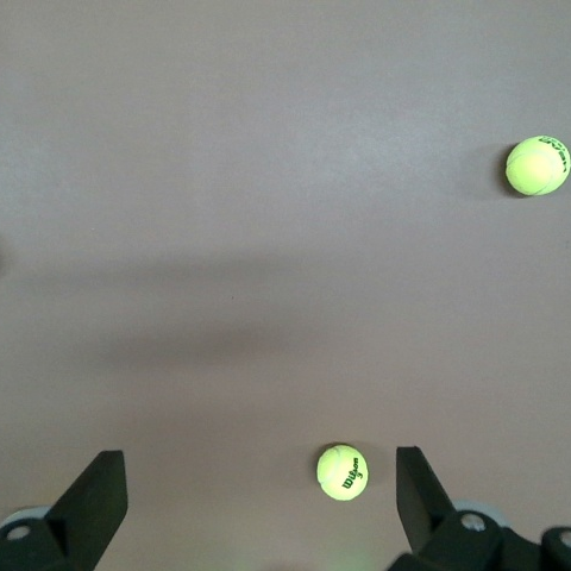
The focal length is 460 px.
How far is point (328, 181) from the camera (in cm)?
57.4
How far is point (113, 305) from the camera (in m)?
0.612
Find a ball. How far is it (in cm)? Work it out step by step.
Pixel: (539, 165)
Endpoints: (538, 136), (538, 194)
Apparent size = 194 - 136 = 58 px
Actual size: about 6.5 cm
Distance = focal length * actual size / apparent size = 460 * 6.5 / 58 = 51.6 cm
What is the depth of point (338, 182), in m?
0.574
